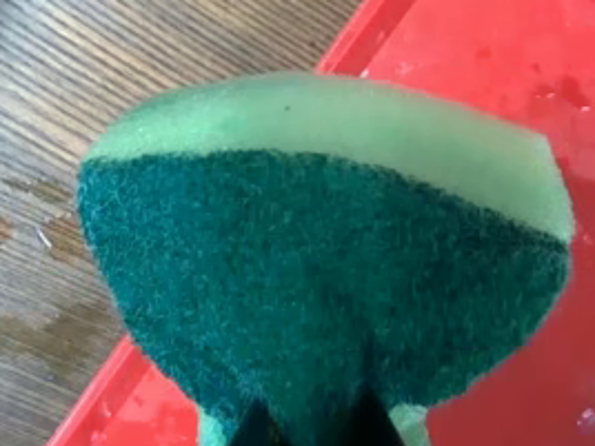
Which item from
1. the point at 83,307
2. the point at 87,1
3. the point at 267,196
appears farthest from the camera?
the point at 83,307

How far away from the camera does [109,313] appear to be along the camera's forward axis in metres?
0.22

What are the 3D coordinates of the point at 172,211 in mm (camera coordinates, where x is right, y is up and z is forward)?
(-15, 1, 87)

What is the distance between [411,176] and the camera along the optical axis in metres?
0.09

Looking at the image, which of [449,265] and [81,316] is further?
[81,316]

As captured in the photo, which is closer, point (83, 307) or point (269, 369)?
point (269, 369)

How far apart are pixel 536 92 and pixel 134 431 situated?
0.521 feet

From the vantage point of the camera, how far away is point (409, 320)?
0.09 m

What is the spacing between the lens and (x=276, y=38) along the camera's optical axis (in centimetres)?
19.9

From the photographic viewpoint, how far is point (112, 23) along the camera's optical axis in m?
0.19

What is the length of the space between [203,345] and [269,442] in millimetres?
15

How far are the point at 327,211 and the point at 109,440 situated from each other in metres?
0.17

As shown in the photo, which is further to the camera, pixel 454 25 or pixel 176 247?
pixel 454 25

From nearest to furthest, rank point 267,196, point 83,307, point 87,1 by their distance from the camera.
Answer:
point 267,196, point 87,1, point 83,307

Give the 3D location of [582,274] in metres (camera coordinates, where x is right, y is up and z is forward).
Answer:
(0.089, -0.016, 0.223)

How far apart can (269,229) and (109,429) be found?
0.539ft

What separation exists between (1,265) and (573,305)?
0.569 feet

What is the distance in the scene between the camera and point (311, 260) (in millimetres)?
85

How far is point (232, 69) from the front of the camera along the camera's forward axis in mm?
200

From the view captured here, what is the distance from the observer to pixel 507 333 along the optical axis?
9.2 cm

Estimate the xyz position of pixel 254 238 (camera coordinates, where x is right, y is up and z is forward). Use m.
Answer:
(-0.005, -0.002, 0.085)

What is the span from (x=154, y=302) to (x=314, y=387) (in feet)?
0.07

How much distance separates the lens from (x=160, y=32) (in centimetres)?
19.6
